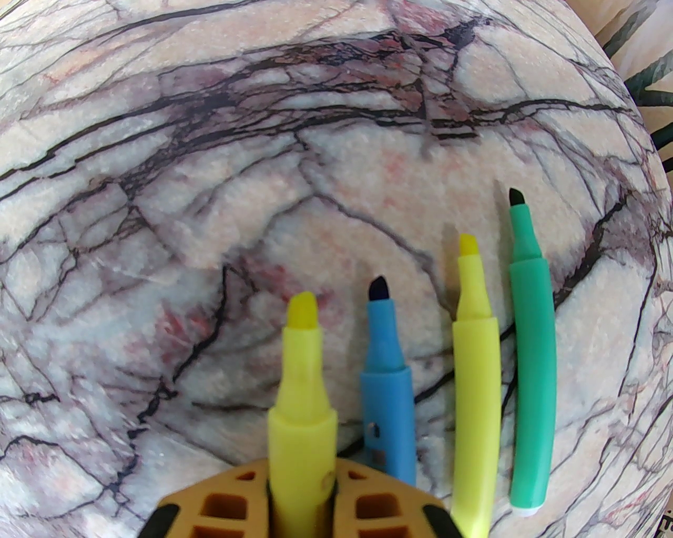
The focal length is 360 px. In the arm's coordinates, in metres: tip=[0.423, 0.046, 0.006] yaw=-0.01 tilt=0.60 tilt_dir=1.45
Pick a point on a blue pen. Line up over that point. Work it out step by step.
Blue pen: at (389, 424)
Where the gripper would land: (310, 447)
Error right in the picture ≈ 0.021 m
Error up in the picture ≈ 0.007 m
Picture right, in the arm's axes = (cos(yaw), sin(yaw)) = (cos(-0.01), sin(-0.01)) = (1.000, -0.010)
Picture up, in the arm's axes = (-sin(yaw), cos(yaw)) = (0.010, 1.000)
Move = error right · picture right + error up · picture up = 0.021 · (1.000, -0.010) + 0.007 · (0.010, 1.000) = (0.021, 0.007) m
Target = tip + move = (0.423, 0.046) + (0.021, 0.007) = (0.444, 0.053) m
Length of the move = √(0.021² + 0.007²) = 0.022 m
Lined up before the move (within 0.02 m)? 0.022 ≥ 0.02, so no
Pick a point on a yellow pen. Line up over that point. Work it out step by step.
Yellow pen: at (475, 328)
Where the gripper would land: (310, 447)
Error right in the picture ≈ 0.048 m
Error up in the picture ≈ 0.032 m
Picture right, in the arm's axes = (cos(yaw), sin(yaw)) = (cos(-0.01), sin(-0.01)) = (1.000, -0.010)
Picture up, in the arm's axes = (-sin(yaw), cos(yaw)) = (0.010, 1.000)
Move = error right · picture right + error up · picture up = 0.048 · (1.000, -0.010) + 0.032 · (0.010, 1.000) = (0.048, 0.032) m
Target = tip + move = (0.423, 0.046) + (0.048, 0.032) = (0.471, 0.078) m
Length of the move = √(0.048² + 0.032²) = 0.058 m
Lined up before the move (within 0.02 m)? 0.058 ≥ 0.02, so no
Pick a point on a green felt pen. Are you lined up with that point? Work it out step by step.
Green felt pen: at (529, 269)
Where the gripper would land: (310, 447)
Error right in the picture ≈ 0.073 m
Error up in the picture ≈ 0.050 m
Picture right, in the arm's axes = (cos(yaw), sin(yaw)) = (cos(-0.01), sin(-0.01)) = (1.000, -0.010)
Picture up, in the arm's axes = (-sin(yaw), cos(yaw)) = (0.010, 1.000)
Move = error right · picture right + error up · picture up = 0.073 · (1.000, -0.010) + 0.050 · (0.010, 1.000) = (0.073, 0.049) m
Target = tip + move = (0.423, 0.046) + (0.073, 0.049) = (0.496, 0.095) m
Length of the move = √(0.073² + 0.049²) = 0.088 m
Lined up (within 0.02 m)? 0.088 ≥ 0.02, so no
